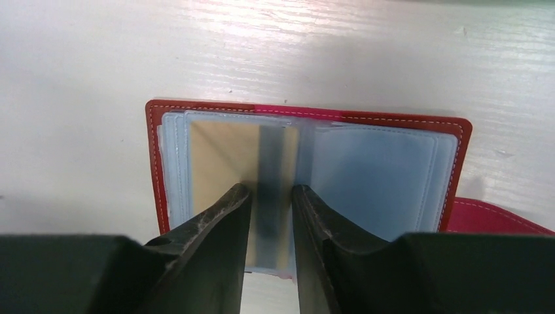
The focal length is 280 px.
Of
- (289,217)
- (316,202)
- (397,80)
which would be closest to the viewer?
(316,202)

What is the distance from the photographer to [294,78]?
0.138m

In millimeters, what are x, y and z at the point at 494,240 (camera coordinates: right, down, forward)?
(27, 10, 34)

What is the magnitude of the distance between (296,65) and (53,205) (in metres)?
0.180

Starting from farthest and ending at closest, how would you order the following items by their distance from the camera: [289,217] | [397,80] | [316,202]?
[289,217] > [397,80] > [316,202]

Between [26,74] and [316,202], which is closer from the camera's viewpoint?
[316,202]

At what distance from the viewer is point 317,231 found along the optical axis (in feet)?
0.275

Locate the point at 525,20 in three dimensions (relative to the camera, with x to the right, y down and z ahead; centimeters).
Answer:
(10.5, -5.7, 11.8)

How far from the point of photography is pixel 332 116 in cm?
13.8

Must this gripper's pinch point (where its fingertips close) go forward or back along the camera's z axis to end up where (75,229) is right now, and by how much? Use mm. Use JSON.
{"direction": "forward", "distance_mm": 39}

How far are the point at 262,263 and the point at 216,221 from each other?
86 millimetres

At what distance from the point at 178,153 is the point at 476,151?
0.151 m

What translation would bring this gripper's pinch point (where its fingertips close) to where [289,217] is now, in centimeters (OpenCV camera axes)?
(1.0, 1.5, 0.4)

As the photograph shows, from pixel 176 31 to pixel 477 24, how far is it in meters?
0.137

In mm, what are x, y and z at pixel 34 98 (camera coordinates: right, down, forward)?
(-139, -33, 161)

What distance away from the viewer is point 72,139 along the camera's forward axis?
0.166 meters

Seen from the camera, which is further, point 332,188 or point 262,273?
point 262,273

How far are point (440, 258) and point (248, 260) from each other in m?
0.145

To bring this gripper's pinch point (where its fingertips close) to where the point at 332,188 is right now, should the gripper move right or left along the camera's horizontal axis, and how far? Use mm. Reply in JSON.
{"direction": "right", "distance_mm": 32}

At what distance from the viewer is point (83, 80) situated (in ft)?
0.503

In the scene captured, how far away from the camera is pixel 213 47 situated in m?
0.138

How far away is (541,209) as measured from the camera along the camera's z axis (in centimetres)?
14.1

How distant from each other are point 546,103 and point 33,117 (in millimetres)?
269

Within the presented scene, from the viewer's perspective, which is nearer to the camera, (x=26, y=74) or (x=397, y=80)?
(x=397, y=80)

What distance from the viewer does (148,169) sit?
0.542 feet

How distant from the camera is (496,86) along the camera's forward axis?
127mm

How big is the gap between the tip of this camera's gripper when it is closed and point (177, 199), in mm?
55
